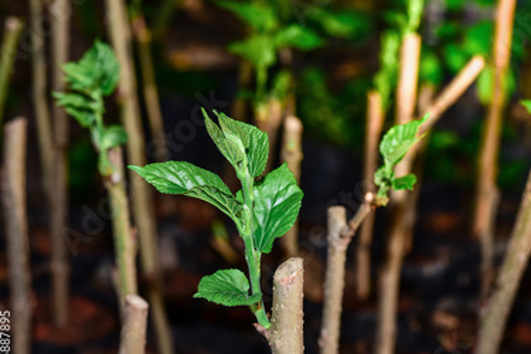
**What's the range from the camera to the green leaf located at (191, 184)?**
41.3cm

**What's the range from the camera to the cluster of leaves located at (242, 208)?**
41.7cm

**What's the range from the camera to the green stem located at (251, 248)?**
41.6cm

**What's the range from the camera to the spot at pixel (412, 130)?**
46.4cm

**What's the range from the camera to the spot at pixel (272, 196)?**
42.8cm

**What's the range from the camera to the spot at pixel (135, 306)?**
49.3cm

